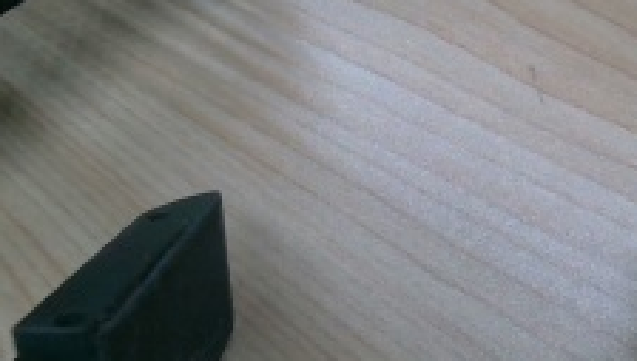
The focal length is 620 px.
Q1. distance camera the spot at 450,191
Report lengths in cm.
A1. 13.2 centimetres.

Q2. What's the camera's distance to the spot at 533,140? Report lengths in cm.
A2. 13.5 centimetres.

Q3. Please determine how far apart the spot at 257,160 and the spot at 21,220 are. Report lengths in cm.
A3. 5.1 centimetres.

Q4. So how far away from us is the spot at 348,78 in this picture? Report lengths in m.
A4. 0.151 metres.

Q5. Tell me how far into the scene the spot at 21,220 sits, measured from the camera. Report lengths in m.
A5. 0.144 metres.

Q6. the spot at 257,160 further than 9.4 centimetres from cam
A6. Yep.

